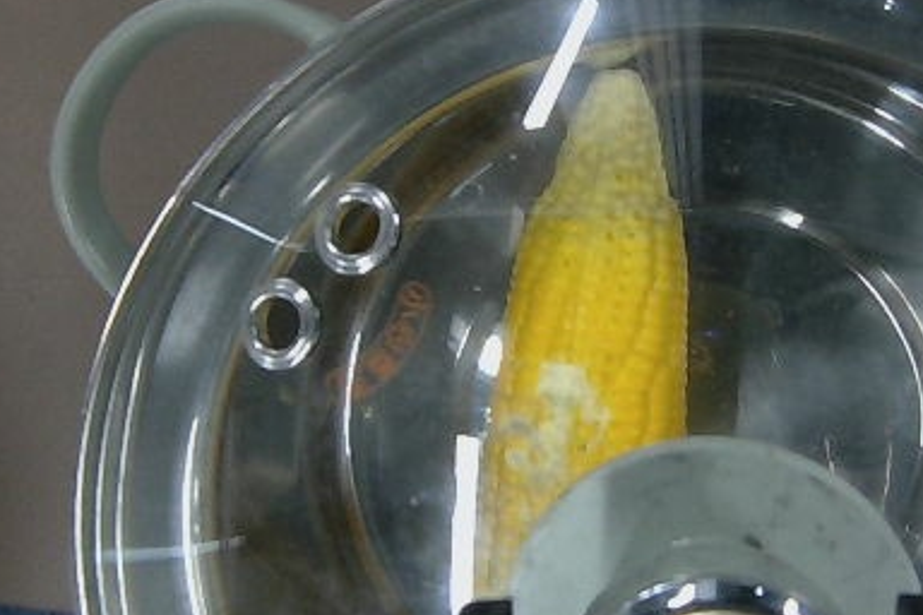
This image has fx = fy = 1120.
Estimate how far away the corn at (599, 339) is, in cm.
26.1
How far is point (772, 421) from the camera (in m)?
0.30
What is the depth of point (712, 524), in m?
0.17
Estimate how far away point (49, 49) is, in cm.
34.4
